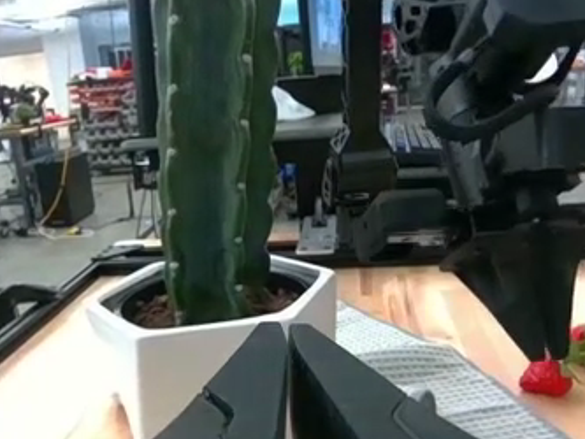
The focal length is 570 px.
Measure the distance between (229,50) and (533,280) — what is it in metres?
0.215

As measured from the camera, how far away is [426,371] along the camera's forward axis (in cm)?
48.7

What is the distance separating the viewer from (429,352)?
0.519 meters

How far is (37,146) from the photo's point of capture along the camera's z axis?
178.78 inches

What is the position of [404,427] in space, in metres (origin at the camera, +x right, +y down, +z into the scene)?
(0.013, 0.024, 0.066)

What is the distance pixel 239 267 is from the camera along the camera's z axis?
326 millimetres

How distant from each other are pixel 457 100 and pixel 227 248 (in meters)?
0.170

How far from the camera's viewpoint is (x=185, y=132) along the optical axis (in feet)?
0.976

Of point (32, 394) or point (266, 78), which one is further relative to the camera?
point (32, 394)

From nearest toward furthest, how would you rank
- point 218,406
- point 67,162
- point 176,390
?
point 218,406
point 176,390
point 67,162

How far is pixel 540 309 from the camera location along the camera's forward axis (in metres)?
0.339

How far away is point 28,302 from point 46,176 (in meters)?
3.951

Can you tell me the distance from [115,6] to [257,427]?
225.31 inches

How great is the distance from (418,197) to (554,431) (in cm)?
19.0

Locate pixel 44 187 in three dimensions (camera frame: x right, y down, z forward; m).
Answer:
(-1.936, -0.256, 4.279)

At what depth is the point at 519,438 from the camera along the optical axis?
394 mm

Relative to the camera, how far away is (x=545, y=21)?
0.303 metres

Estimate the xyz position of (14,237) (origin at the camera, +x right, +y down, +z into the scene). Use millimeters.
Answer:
(-2110, 137, 4121)

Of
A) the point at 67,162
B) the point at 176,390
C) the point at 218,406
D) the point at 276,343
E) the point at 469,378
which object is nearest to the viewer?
the point at 218,406

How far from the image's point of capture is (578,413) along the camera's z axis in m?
0.439

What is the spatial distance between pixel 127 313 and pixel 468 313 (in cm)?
40.5

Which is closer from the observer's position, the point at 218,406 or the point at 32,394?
the point at 218,406

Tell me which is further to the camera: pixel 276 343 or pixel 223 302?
pixel 223 302
